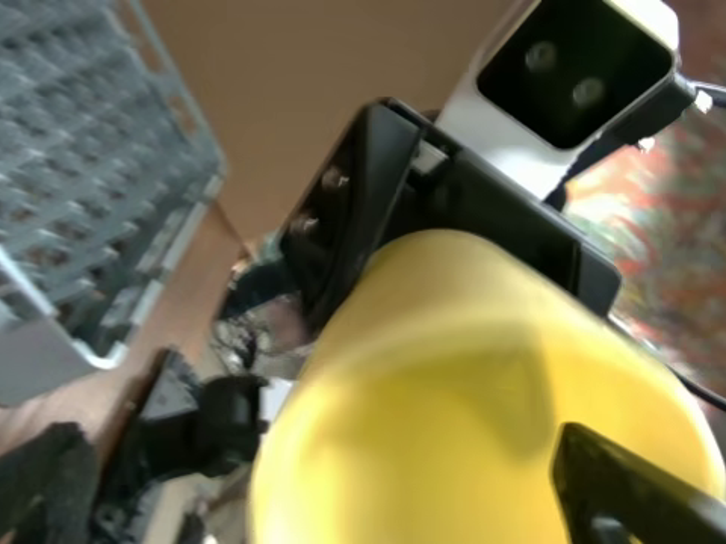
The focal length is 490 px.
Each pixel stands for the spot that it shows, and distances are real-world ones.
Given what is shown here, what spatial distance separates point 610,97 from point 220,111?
76.0 cm

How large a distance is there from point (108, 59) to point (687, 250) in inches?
123.77

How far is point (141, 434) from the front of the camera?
48.1cm

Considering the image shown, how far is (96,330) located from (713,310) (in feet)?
11.579

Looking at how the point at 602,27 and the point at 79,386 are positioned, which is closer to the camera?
the point at 602,27

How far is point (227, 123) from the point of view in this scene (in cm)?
82.1

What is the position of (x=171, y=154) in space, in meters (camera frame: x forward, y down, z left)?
(0.680, -0.167, 0.273)

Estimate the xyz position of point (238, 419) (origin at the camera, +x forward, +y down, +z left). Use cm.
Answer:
(44.1, 13.5, 11.5)

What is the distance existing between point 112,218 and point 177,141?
0.744 ft

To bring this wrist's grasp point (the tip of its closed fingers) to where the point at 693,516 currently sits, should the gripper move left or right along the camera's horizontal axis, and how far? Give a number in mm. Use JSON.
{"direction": "right", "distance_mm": 49}

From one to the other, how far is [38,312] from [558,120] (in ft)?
1.159

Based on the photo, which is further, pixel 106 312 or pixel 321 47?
pixel 321 47

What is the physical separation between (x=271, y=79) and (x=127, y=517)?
0.647 metres

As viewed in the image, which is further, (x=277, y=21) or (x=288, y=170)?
(x=288, y=170)

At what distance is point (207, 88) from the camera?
786 millimetres

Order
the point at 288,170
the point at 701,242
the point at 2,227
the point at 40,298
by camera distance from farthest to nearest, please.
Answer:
the point at 701,242
the point at 288,170
the point at 2,227
the point at 40,298

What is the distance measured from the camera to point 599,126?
0.159m

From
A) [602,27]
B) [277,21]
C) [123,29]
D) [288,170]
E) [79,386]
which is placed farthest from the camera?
[288,170]

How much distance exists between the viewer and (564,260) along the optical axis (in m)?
0.172

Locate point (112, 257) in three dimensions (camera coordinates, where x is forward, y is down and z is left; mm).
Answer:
(503, -15, 267)

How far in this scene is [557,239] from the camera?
17.3 centimetres

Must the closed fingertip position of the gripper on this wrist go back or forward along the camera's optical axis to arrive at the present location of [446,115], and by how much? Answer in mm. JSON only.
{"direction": "forward", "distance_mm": 80}

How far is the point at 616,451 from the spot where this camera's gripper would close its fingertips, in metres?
0.051

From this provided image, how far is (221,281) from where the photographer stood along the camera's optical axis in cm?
81.6

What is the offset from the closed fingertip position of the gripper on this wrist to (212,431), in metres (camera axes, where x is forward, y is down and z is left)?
(0.347, 0.113, 0.131)

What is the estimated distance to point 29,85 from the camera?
0.470m

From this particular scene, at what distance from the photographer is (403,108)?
0.154 metres
